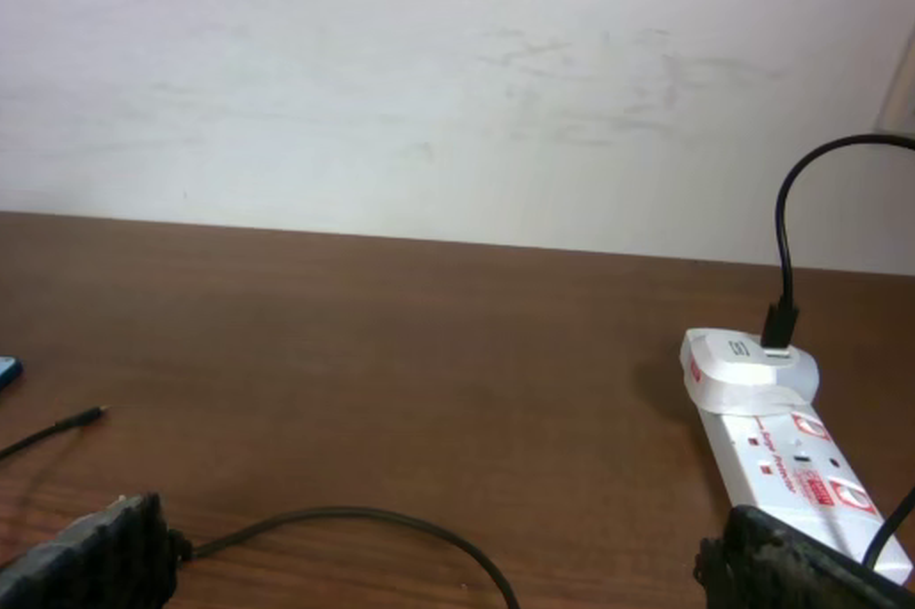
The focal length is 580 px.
sideways move needed to align with the white adapter at (750, 384) (m)? Round it. -> 0.18 m to the right
What forward distance along the gripper's pointing direction separates the fingertips from the white adapter at (750, 384) (m)? Round it. -> 0.22 m
